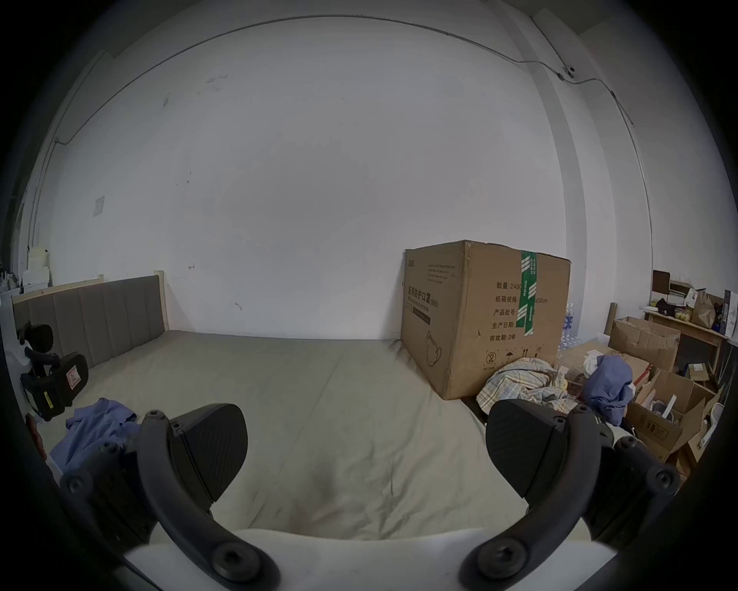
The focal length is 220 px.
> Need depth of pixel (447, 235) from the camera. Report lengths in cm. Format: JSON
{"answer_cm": 116.3}
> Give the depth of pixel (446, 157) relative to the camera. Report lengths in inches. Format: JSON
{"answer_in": 42.8}
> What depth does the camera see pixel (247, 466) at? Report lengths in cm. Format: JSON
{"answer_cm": 31.4}
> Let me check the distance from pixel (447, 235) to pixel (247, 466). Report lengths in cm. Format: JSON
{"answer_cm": 129.9}
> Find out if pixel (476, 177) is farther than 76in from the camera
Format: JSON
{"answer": false}
